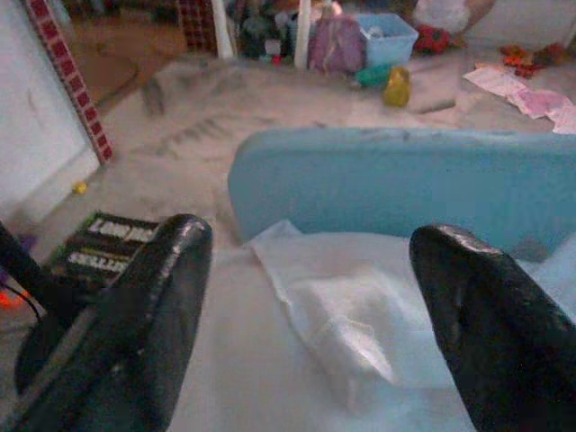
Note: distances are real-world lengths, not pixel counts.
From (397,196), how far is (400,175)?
17mm

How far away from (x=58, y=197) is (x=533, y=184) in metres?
1.24

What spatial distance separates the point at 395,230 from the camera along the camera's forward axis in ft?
0.93

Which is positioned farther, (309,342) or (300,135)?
(300,135)

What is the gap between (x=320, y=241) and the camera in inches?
10.38

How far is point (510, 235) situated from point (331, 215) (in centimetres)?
13.8

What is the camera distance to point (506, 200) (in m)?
0.26

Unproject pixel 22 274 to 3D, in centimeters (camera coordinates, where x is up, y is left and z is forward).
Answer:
(-10.2, 46.9, 61.4)

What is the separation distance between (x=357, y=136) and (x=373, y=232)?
0.253 feet

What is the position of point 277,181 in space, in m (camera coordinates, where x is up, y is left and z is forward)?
(0.026, 0.011, 0.270)

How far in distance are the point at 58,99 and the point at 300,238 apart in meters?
1.10

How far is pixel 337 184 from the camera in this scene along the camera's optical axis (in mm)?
266

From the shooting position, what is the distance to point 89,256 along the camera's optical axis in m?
0.80

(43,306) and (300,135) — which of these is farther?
(43,306)

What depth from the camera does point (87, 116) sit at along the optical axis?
112.6 cm

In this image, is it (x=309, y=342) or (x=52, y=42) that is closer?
(x=309, y=342)

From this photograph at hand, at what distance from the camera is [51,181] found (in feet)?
3.54

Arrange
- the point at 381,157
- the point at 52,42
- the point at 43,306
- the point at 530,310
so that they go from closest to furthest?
the point at 530,310 → the point at 381,157 → the point at 43,306 → the point at 52,42

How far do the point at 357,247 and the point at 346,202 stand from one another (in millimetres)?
40

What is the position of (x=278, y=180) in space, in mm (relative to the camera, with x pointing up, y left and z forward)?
(27, 11, 270)

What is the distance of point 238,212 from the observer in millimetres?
290

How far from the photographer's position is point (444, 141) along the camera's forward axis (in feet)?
0.82

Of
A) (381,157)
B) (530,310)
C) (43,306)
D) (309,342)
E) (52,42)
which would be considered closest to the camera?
(530,310)
